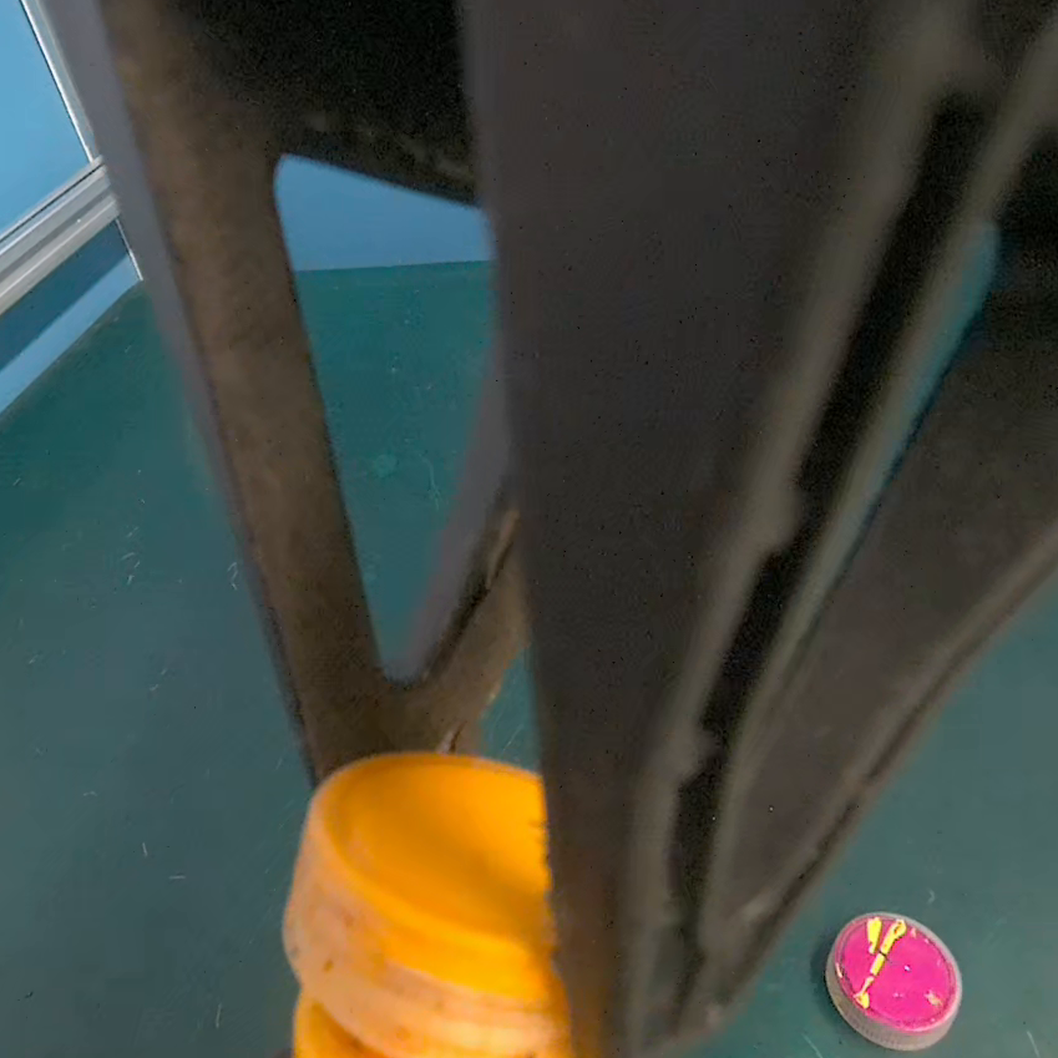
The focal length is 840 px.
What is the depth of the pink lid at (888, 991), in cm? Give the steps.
True size ≈ 3.6 cm
Edges: (865, 1038), (922, 924)
Size in the image = sqrt((922 - 865)^2 + (1038 - 924)^2) = 127 px
Distance = focal length * true size / size in the image = 840 * 3.6 / 127 = 23.8 cm
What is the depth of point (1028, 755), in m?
0.284
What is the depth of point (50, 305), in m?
0.608
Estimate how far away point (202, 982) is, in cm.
28.0
